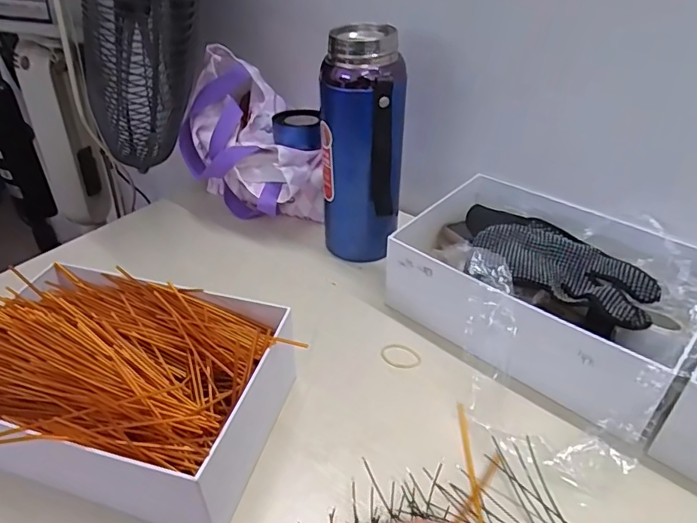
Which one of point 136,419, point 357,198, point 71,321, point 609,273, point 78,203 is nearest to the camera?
point 136,419

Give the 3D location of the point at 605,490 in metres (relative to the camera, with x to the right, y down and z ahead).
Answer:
(0.168, 0.151, 0.351)

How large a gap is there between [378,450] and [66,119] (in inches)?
22.31

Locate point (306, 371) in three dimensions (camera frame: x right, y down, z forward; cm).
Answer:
(-3.6, 9.4, 43.4)

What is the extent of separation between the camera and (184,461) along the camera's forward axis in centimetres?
31.5

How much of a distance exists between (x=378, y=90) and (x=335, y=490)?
0.317 m

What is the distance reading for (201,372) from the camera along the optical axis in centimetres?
36.7

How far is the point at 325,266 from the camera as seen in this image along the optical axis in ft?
1.805

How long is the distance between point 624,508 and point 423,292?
0.202 metres

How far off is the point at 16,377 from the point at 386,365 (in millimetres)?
281

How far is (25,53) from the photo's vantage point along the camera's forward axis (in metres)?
0.588

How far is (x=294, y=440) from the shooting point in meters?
0.386

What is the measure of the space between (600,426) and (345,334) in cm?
21.2

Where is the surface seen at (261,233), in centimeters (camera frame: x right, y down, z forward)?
(-10.3, -3.4, 60.4)

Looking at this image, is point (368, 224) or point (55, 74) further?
point (55, 74)

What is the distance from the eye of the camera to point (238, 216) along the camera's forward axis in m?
0.624

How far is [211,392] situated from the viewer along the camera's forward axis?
36.2 centimetres

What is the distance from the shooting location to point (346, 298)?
1.680ft

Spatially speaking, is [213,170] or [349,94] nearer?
[349,94]

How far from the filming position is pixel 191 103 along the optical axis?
573mm

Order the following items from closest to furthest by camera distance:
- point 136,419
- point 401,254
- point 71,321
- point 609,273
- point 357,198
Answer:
point 136,419 < point 71,321 < point 609,273 < point 401,254 < point 357,198

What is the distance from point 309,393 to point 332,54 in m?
0.291

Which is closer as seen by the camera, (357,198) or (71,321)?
(71,321)
